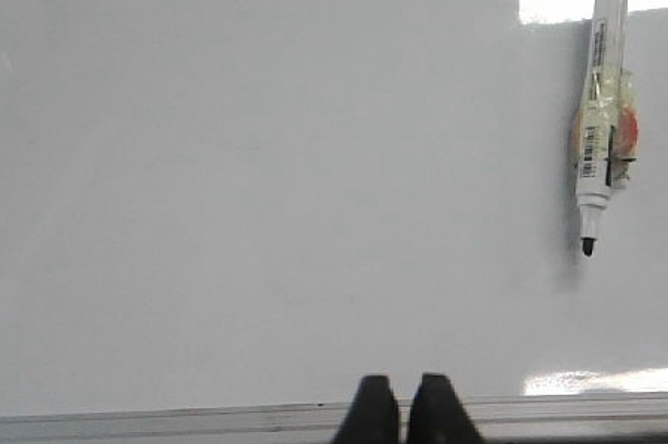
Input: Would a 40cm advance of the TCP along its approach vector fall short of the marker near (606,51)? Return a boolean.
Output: false
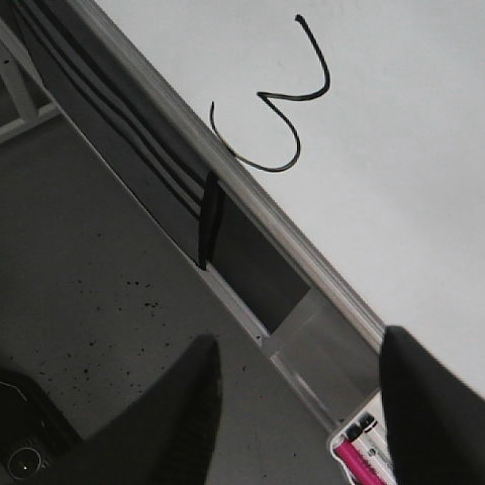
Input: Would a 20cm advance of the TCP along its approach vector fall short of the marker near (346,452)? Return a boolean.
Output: true
